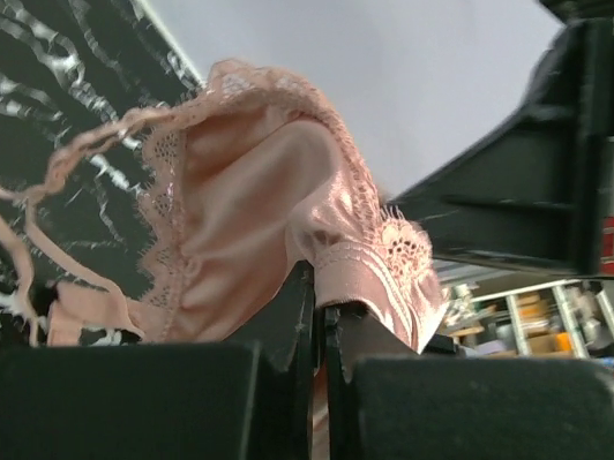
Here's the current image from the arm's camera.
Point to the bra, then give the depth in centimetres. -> x=247, y=213, 15.5 cm
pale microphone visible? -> nope
